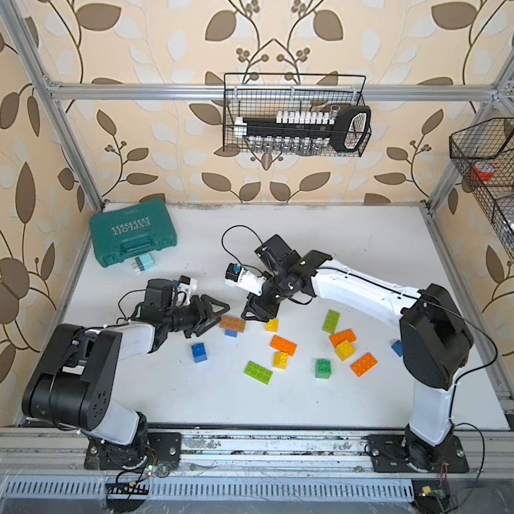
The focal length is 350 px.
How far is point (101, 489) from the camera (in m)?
0.716
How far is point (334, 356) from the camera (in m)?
0.898
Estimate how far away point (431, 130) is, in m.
1.041
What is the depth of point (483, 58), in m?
0.882
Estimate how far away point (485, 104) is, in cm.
95.5
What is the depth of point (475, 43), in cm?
85.4
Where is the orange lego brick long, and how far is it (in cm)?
(278, 342), 90.6 cm
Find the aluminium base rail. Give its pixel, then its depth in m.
(6, 452), 0.766 m
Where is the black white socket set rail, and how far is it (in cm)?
(346, 128), 85.0 cm
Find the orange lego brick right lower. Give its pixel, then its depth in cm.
(366, 363), 87.4 cm
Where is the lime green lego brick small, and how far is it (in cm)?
(332, 317), 95.2 cm
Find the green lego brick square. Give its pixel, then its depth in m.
(323, 366), 0.840 m
